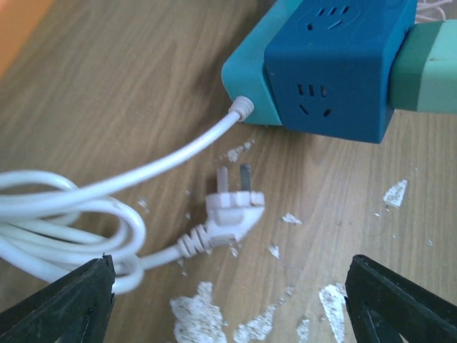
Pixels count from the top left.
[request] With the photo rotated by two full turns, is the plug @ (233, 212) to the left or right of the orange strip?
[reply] right
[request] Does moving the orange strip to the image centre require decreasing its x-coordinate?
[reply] no
